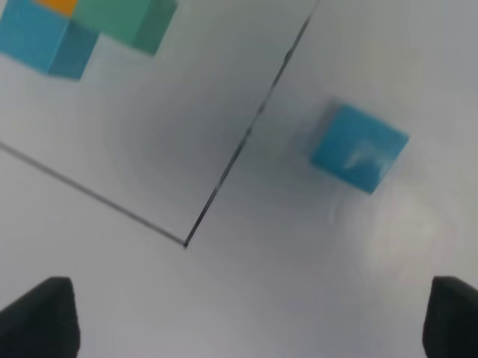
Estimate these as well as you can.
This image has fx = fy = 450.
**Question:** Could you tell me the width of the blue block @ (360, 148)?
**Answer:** The physical width of the blue block @ (360, 148) comes out to 0.04 m.

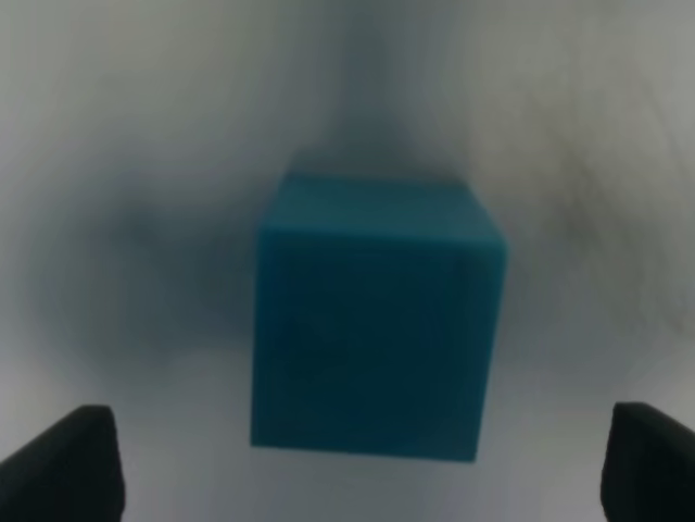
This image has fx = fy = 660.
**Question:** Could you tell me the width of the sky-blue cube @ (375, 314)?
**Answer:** The physical width of the sky-blue cube @ (375, 314) comes out to 0.04 m.

